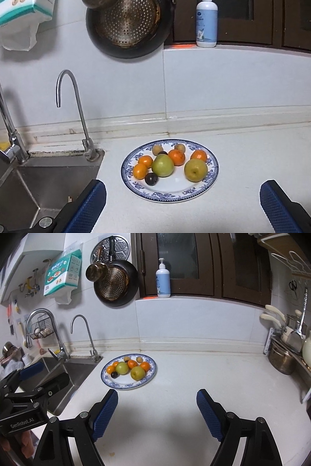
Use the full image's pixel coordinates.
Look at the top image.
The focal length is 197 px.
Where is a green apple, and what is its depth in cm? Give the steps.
Location: (163, 165)
Edge pixels: (154, 160), (172, 172)
Size in pixels = sqrt((172 - 154)**2 + (172 - 160)**2) = 22 px
True size ~ 4.7 cm
Depth = focal length * true size / size in pixels = 197 * 4.7 / 22 = 42.1 cm
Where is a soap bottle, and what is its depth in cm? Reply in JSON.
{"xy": [206, 18], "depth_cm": 46.9}
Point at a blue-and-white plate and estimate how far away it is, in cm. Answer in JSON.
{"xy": [169, 199], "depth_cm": 34.7}
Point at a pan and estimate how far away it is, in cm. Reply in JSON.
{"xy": [127, 18], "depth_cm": 40.2}
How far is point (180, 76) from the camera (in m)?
0.534
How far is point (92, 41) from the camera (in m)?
0.446
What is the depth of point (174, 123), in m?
0.583
